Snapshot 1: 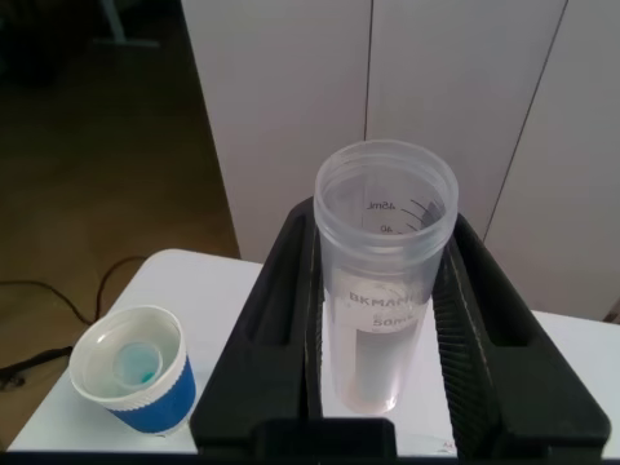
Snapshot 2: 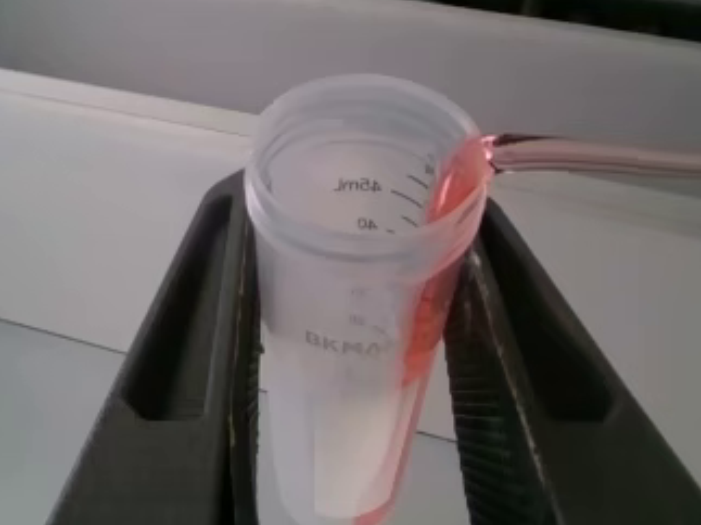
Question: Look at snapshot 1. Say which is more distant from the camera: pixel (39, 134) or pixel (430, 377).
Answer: pixel (39, 134)

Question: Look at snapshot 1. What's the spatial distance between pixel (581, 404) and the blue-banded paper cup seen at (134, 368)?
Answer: 0.29 m

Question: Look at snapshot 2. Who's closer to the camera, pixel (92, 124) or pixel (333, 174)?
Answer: pixel (333, 174)

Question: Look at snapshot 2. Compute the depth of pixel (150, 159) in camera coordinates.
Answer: 0.86 m

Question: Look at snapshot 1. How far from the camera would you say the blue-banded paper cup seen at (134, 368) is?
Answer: 0.30 m

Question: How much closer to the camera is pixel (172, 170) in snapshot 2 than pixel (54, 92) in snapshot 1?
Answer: 1.67 m

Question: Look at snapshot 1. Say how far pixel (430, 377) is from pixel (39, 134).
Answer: 2.44 m

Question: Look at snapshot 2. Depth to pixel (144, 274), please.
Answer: 1.00 m

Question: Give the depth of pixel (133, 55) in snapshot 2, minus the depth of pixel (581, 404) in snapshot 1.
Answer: 1.02 m

